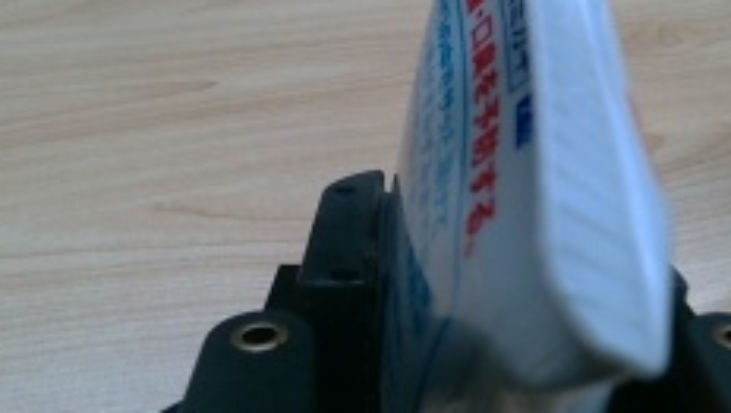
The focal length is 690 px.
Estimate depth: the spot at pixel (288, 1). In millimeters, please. 302 mm
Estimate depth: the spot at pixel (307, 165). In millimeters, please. 244 mm
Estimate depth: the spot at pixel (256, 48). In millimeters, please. 281 mm
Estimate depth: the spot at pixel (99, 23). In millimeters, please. 285 mm
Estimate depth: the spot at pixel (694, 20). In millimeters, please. 313 mm
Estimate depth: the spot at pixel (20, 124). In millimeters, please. 248 mm
